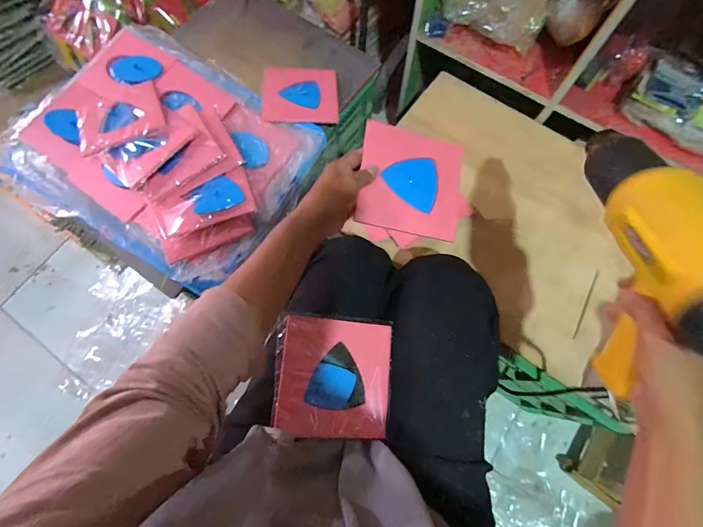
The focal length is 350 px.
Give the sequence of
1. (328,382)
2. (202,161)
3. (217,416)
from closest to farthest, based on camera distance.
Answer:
(217,416)
(328,382)
(202,161)

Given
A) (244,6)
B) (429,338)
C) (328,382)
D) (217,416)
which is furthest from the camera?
(244,6)

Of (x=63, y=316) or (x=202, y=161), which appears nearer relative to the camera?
(x=202, y=161)

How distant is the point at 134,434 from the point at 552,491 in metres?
0.873

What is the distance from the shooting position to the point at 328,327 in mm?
447

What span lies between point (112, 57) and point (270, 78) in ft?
0.964

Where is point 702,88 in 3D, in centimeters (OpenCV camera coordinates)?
(55.5, -27.6, 55.5)

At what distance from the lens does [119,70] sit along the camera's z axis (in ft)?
2.152

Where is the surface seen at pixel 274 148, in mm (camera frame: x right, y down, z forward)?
(-135, -202, 621)

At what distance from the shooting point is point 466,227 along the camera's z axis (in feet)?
2.023

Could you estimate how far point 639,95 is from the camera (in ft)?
1.899

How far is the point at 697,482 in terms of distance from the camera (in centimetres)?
24.9

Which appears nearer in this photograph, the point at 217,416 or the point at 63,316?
the point at 217,416

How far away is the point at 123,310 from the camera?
913 millimetres

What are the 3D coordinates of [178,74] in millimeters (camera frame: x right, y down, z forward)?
(-328, -358, 666)

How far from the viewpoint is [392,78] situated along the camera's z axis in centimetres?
100.8

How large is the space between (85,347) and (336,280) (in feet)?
2.554

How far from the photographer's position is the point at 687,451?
250mm

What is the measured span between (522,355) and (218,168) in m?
0.573

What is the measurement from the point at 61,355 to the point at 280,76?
87.3cm

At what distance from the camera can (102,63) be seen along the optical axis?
669mm

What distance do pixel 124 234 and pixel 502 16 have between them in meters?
0.732

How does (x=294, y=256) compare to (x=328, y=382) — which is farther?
(x=328, y=382)
